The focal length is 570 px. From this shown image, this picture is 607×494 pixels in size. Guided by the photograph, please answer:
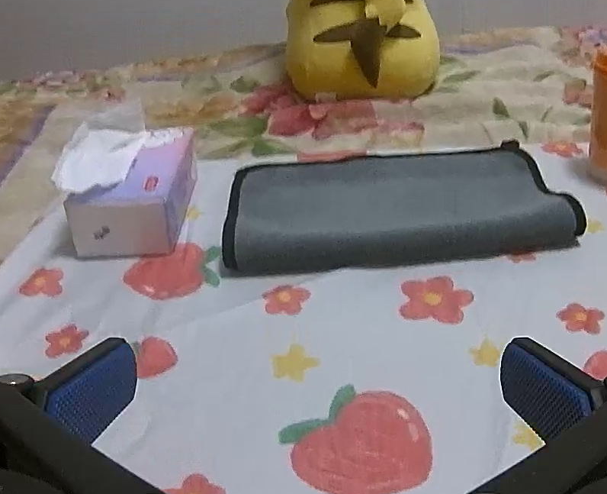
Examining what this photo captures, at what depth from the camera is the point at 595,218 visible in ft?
1.568

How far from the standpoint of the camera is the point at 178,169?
0.497 m

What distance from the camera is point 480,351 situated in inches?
13.82

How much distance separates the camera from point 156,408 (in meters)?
0.327

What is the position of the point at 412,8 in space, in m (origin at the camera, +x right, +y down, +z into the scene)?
(0.162, -0.353, 0.784)

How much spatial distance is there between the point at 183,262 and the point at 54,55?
1595 millimetres

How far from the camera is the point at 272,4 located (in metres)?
1.676

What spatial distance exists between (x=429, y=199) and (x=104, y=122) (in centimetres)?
31.4

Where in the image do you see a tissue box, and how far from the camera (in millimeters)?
[135, 195], 443 millimeters

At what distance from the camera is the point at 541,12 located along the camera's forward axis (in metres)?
1.723

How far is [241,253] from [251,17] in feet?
4.801

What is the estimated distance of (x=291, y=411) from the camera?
32.3cm

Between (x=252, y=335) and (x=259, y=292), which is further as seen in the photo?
(x=259, y=292)

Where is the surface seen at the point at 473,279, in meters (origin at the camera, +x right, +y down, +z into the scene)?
(0.128, 0.025, 0.416)

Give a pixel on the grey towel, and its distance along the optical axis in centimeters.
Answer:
(397, 209), 48.1 centimeters

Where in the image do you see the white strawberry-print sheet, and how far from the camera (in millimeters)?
(393, 340), 367 millimeters

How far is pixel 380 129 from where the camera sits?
71.0 cm

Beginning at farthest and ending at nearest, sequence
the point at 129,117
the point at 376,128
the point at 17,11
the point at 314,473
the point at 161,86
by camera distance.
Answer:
the point at 17,11, the point at 161,86, the point at 376,128, the point at 129,117, the point at 314,473

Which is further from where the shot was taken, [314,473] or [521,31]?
[521,31]

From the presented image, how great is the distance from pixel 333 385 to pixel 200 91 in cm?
69.7
